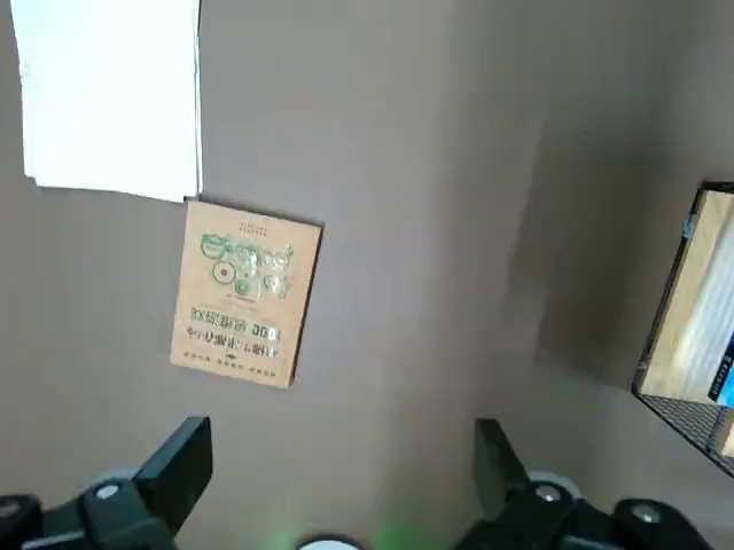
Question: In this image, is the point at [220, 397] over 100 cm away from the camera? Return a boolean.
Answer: False

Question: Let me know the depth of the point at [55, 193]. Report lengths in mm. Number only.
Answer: 579

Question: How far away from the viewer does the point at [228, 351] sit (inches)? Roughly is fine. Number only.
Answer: 24

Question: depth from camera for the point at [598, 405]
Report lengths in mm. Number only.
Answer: 634

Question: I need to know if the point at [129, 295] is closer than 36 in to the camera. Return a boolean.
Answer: True

